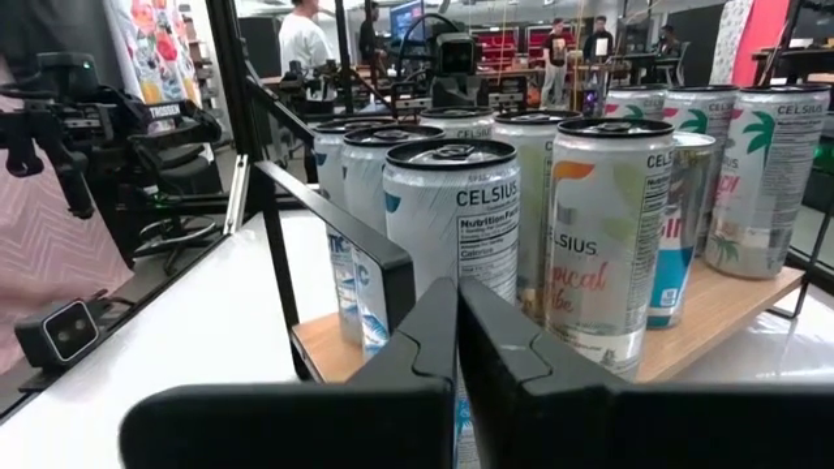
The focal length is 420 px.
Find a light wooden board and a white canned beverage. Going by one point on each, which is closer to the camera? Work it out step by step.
Light wooden board: pixel (725, 298), depth ≈ 36.6 cm
White canned beverage: pixel (779, 111), depth ≈ 32.8 cm
Comparison: 32.8 < 36.6
Closer: white canned beverage
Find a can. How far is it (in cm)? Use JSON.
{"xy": [693, 154], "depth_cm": 26.3}
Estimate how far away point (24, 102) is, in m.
0.69
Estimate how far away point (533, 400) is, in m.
0.06
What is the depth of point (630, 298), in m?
0.23
